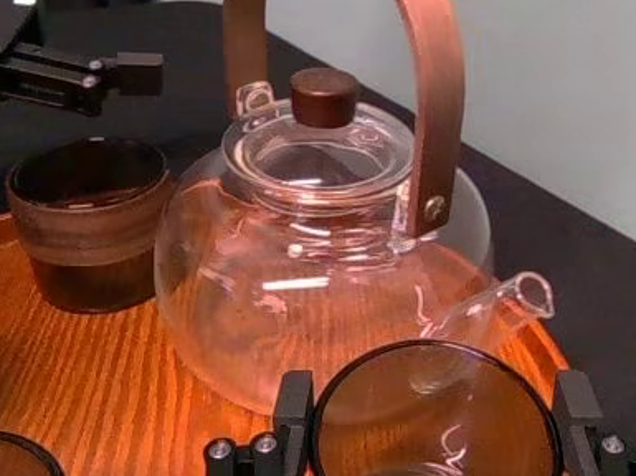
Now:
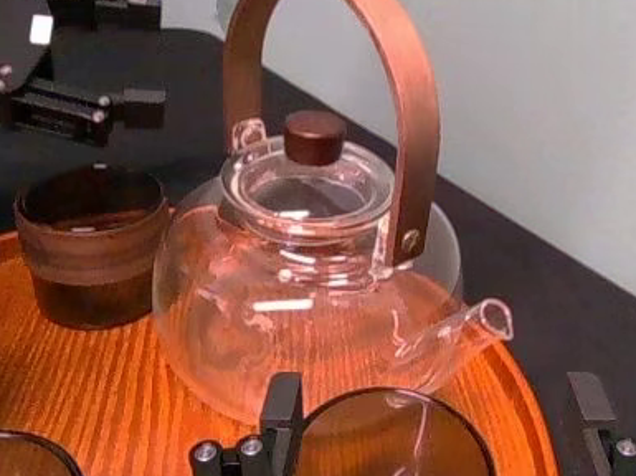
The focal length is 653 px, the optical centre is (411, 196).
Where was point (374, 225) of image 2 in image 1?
[393, 192]
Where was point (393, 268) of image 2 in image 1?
[416, 239]
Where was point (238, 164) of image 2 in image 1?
[243, 130]
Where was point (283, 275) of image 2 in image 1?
[293, 250]
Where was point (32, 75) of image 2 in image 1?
[16, 39]
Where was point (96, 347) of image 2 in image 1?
[99, 333]
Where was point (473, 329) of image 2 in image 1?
[507, 307]
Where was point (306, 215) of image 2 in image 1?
[318, 183]
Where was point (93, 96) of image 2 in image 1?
[83, 60]
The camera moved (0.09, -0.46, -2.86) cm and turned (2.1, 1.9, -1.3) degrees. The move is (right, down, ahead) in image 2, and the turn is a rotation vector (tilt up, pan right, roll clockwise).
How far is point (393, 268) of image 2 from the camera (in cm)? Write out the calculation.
Match in image 1: (416, 239)
Lens distortion: small
Without the rotation = (416, 239) rotated by (-2.1, -1.9, 1.3) degrees = (393, 263)
Shift in y = 263 - 268 = -5 px, too small to triangulate
Estimated depth ≈ 26.2 cm
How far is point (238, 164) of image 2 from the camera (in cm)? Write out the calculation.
Match in image 1: (243, 130)
Lens distortion: small
Without the rotation = (243, 130) rotated by (-2.1, -1.9, 1.3) degrees = (222, 150)
Shift in x = 222 - 238 = -16 px
Pixels from centre = 222 - 411 = -189 px
Depth = (focal length · move right - pixels from centre · move ahead) / shift = (653 · 0.09 - (-189) · (-2.86)) / (-16) = (58.77 - 540.54) / (-16) = -481.77 / (-16) = 30.1 cm
